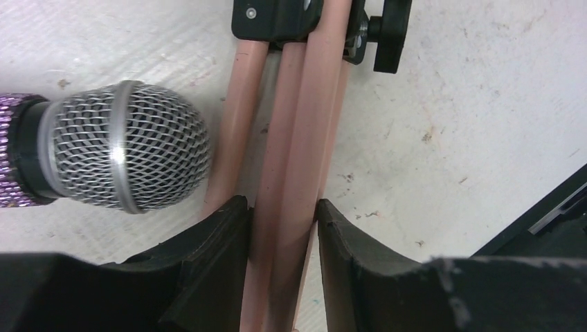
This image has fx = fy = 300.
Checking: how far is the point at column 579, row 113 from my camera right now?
Its depth is about 8.2 inches.

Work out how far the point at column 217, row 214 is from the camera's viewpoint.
About 4.5 inches from the camera.

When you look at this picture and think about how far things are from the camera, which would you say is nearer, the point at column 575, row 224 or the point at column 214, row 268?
It's the point at column 214, row 268.

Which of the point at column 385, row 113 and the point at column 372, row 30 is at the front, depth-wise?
It looks like the point at column 372, row 30 is nearer.

